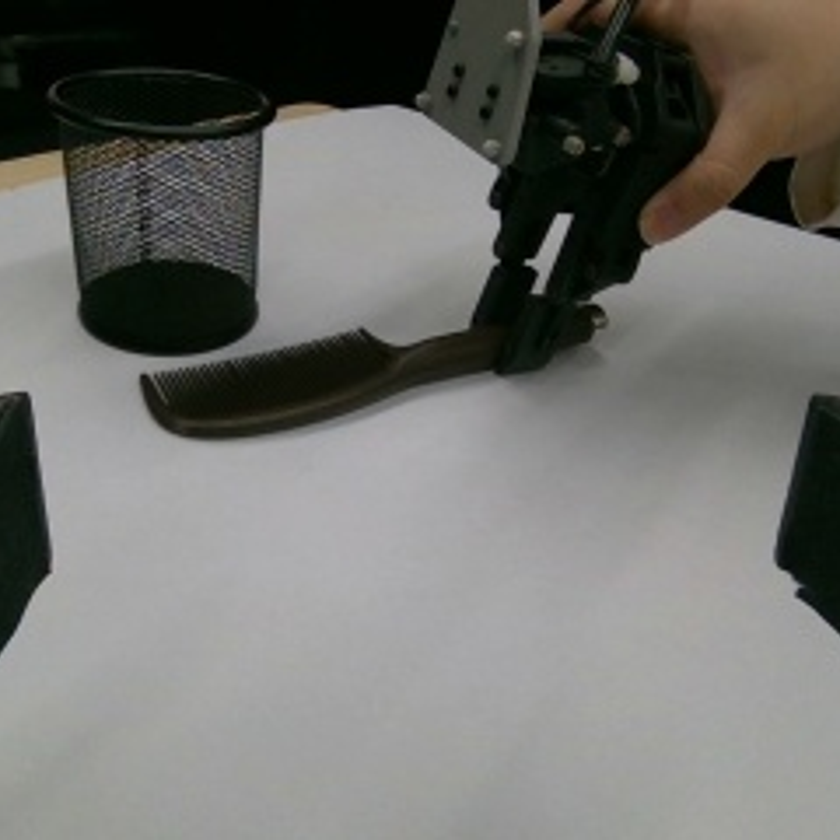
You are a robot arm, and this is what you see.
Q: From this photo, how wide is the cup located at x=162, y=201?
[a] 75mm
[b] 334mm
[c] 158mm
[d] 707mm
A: [a] 75mm
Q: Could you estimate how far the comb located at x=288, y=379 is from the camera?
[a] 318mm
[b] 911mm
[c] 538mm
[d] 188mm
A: [a] 318mm
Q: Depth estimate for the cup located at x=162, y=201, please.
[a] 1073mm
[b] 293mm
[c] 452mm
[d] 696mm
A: [b] 293mm
